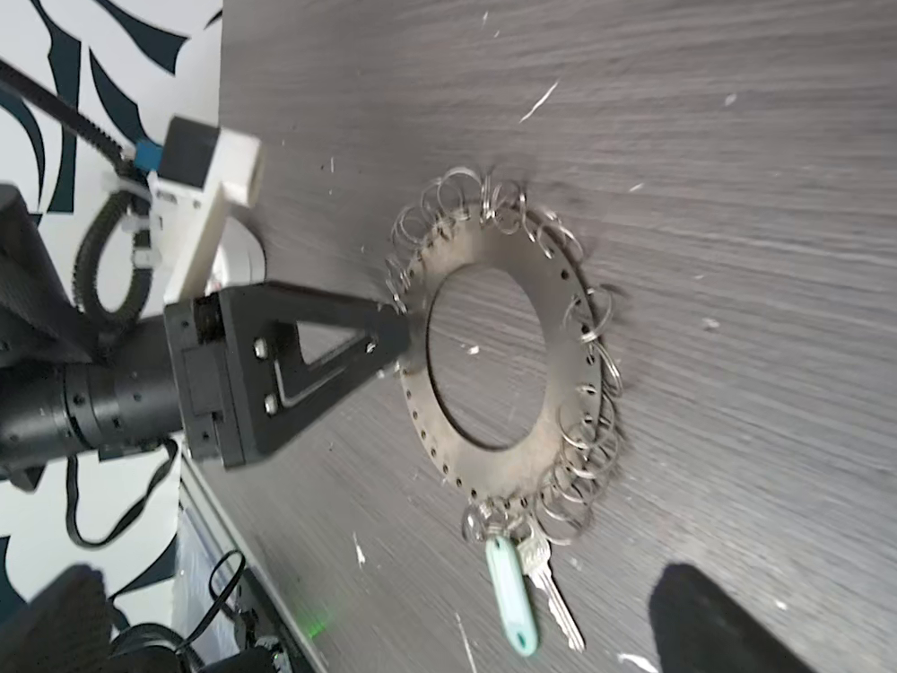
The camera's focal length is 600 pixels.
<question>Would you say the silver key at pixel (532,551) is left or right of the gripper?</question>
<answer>right</answer>
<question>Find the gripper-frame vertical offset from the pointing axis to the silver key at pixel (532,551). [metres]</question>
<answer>down: 0.150</answer>
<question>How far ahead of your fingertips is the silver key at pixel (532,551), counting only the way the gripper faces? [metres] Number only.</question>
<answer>0.123</answer>
